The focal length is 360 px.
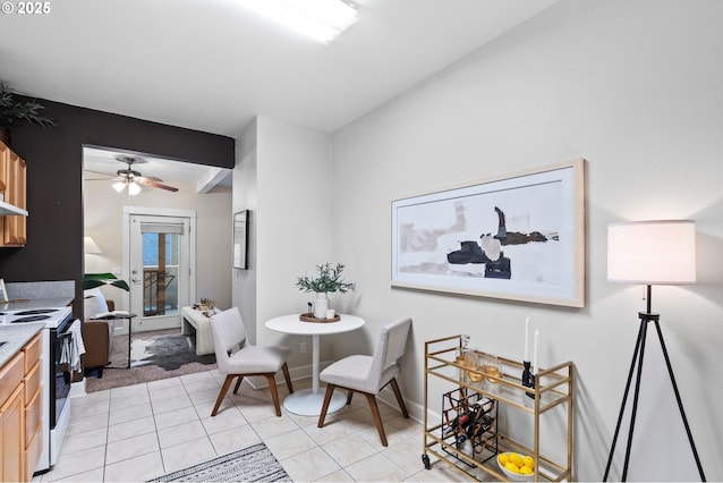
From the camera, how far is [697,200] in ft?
4.70

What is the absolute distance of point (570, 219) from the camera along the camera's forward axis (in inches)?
70.8

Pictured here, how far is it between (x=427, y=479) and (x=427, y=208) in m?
1.71

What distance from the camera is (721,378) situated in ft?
4.47

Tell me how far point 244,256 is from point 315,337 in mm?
1238

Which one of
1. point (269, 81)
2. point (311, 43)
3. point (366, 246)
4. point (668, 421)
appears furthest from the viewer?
point (366, 246)

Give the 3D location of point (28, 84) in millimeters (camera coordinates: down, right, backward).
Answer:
(-1204, -2553, -2722)

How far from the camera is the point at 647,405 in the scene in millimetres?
1542

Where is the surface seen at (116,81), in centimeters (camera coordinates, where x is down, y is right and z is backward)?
(-122, -186, -269)

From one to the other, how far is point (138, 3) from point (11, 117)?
1.93m

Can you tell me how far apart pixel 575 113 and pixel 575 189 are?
1.30 feet

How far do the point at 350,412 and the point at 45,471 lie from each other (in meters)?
1.92

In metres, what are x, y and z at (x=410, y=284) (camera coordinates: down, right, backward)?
(0.33, 0.38, -2.76)

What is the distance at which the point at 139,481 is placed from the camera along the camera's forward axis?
2.00 metres

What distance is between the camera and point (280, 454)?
7.44 feet

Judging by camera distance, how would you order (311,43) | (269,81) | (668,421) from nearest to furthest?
1. (668,421)
2. (311,43)
3. (269,81)

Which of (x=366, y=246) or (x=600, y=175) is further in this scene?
(x=366, y=246)

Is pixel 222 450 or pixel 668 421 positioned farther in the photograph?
pixel 222 450

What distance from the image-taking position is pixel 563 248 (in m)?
1.83

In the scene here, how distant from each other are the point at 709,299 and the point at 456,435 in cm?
140

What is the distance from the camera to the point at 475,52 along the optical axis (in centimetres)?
232

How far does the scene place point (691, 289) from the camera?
4.77 feet

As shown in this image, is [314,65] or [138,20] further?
[314,65]
